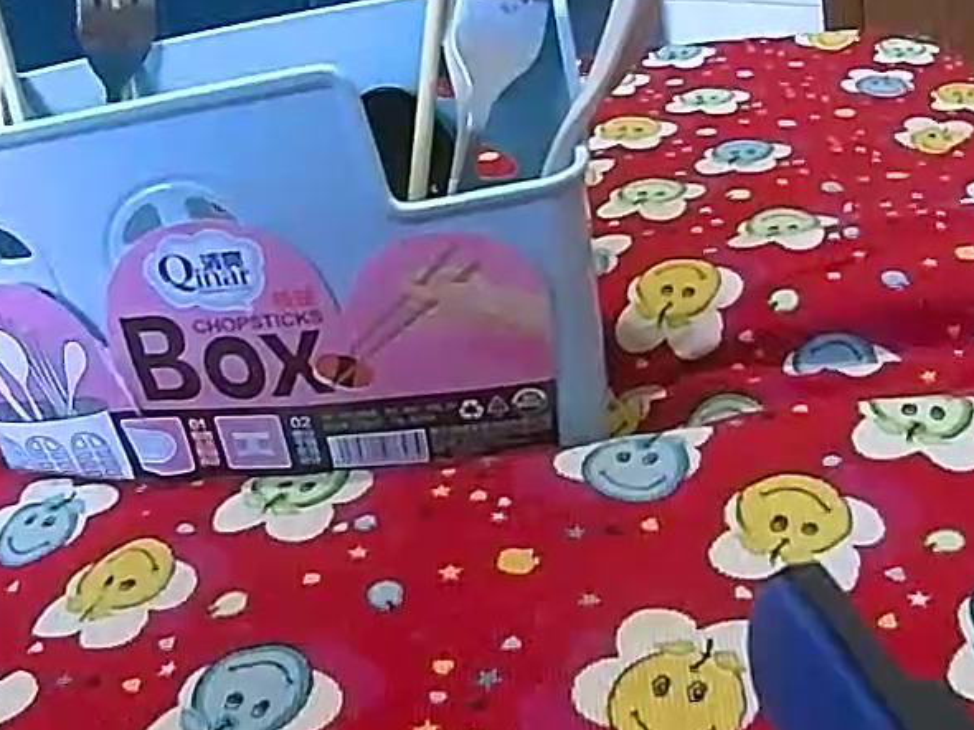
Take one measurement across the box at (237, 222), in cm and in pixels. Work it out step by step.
Actual size ~ 12.7 cm
Edges: (212, 31), (272, 473)
Size in the image = sqrt((272 - 212)**2 + (473 - 31)**2) = 446 px
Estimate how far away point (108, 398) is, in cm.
27.3
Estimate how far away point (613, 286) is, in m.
0.315
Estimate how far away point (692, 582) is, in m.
0.199
